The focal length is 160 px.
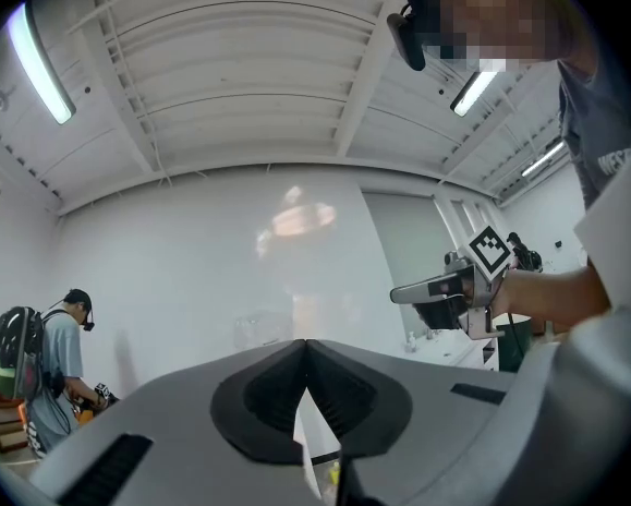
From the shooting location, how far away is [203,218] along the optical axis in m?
1.163

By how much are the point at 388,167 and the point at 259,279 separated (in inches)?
73.35

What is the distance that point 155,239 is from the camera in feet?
3.278

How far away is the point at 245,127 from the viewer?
1.140 m

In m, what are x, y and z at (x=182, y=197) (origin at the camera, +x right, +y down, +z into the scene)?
(-1.181, -0.509, 1.182)

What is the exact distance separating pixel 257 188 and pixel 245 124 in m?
0.567

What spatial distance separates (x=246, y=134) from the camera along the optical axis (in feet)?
3.976

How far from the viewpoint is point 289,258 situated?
120.6 cm

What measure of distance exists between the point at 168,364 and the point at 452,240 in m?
3.385

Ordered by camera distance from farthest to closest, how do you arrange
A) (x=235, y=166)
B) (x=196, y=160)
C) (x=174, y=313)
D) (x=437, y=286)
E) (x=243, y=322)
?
(x=235, y=166)
(x=196, y=160)
(x=174, y=313)
(x=243, y=322)
(x=437, y=286)

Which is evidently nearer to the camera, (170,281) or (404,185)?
(170,281)

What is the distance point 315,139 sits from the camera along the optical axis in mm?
1442

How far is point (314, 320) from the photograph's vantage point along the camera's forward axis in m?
1.084

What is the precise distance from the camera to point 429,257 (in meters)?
1.770

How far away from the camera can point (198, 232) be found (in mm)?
1115

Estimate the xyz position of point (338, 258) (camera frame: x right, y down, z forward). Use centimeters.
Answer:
(18.2, 4.7, 129.6)

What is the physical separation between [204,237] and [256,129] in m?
1.025

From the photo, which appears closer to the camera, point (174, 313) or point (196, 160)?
point (174, 313)

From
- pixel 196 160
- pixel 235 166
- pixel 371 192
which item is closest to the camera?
pixel 196 160

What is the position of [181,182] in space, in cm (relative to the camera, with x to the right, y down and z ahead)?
(-126.9, -69.2, 123.1)

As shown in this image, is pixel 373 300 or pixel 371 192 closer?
pixel 373 300

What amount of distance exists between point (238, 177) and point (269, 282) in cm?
105.2

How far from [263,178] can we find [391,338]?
1.787m
